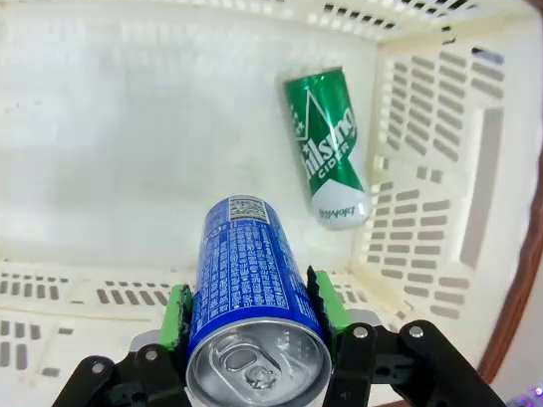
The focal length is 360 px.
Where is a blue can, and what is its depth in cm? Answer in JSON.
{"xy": [249, 262], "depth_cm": 14.7}
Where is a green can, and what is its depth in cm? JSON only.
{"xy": [328, 148], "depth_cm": 27.7}
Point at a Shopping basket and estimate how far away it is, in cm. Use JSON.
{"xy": [434, 204], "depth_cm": 24.3}
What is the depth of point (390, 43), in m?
0.30
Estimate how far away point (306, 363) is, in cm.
11.2
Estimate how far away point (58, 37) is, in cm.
26.3
